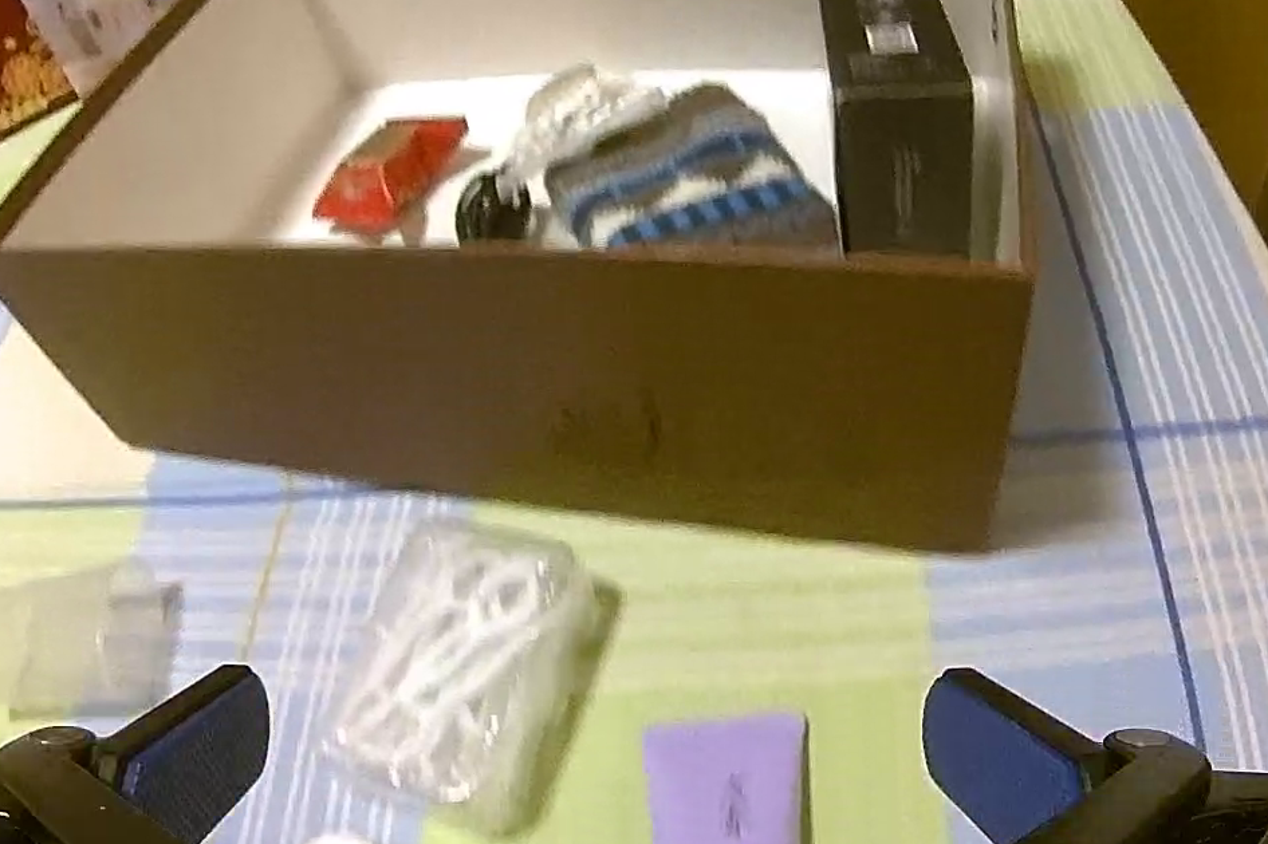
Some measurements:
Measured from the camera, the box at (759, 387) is twenty-four centimetres away.
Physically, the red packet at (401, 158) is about seven centimetres in length.
